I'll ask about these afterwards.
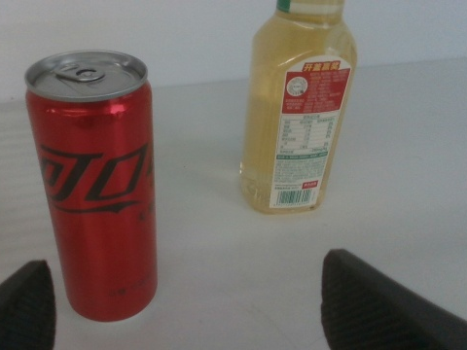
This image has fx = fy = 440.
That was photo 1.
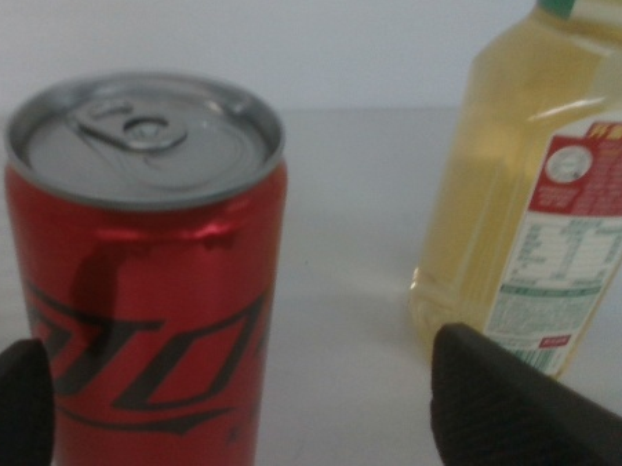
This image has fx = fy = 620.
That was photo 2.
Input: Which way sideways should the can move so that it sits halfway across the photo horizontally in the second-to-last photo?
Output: Right
